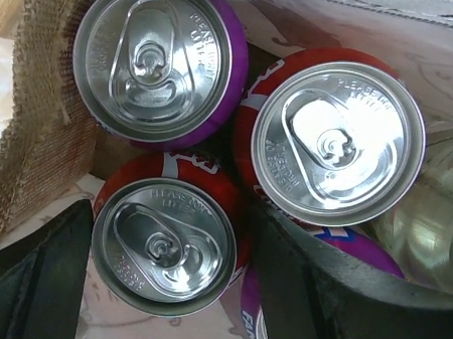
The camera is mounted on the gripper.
The red cola can located at (171, 245) — how wide is it in reality?

5.5 centimetres

Tell me how far into the scene the red cola can located at (171, 245) sits, measured from the camera.

13.8 centimetres

